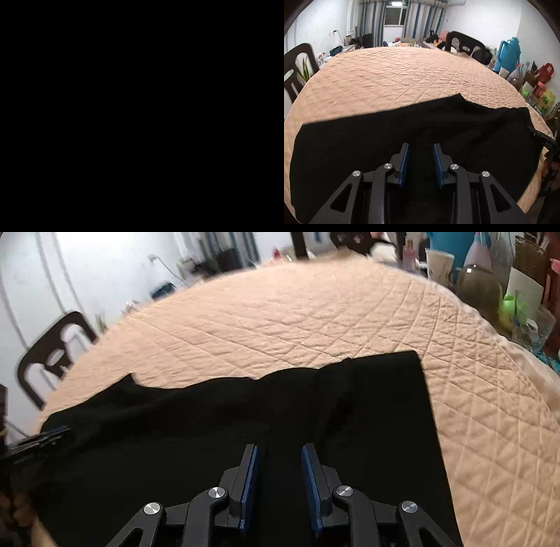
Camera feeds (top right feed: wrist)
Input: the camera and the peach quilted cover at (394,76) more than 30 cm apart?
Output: no
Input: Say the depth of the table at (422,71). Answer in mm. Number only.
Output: 290
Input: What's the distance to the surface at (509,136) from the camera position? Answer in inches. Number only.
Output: 6.5
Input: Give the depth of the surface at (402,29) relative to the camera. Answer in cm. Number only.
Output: 287.3
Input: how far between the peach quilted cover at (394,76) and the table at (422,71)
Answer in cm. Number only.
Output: 8.7
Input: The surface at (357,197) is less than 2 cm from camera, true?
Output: no
